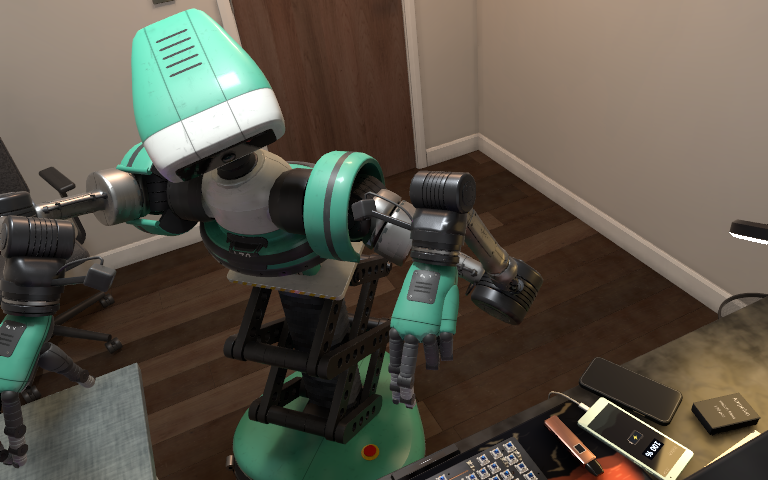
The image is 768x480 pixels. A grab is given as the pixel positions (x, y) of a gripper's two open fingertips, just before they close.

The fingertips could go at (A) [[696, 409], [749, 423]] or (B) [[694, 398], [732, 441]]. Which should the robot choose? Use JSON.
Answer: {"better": "B", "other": "too_narrow"}

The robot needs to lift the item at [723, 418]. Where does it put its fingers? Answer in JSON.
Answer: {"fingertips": [[712, 395], [745, 436]]}

